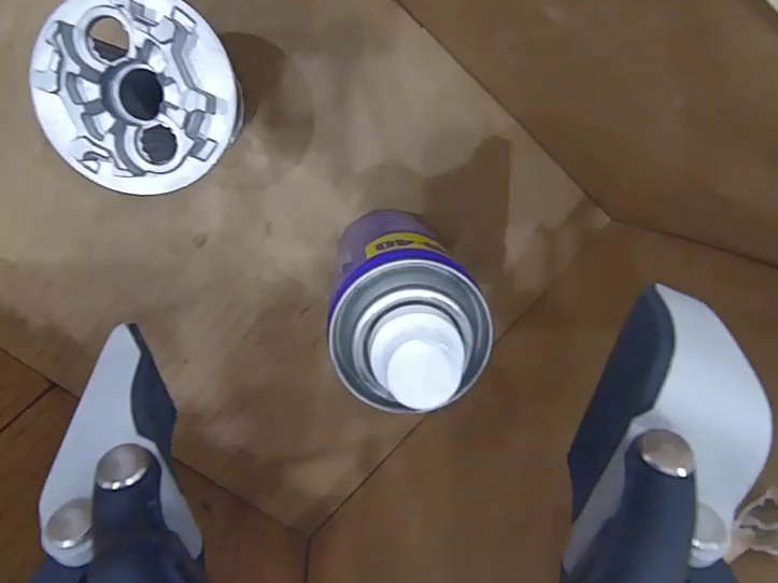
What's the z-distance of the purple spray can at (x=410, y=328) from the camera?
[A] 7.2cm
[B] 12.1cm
B
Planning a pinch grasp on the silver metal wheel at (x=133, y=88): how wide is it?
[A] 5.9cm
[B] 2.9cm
A
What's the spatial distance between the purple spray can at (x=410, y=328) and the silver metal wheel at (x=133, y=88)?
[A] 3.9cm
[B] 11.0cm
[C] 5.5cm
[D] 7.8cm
B
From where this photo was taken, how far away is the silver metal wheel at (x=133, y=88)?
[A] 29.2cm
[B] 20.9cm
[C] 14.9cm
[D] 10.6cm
C
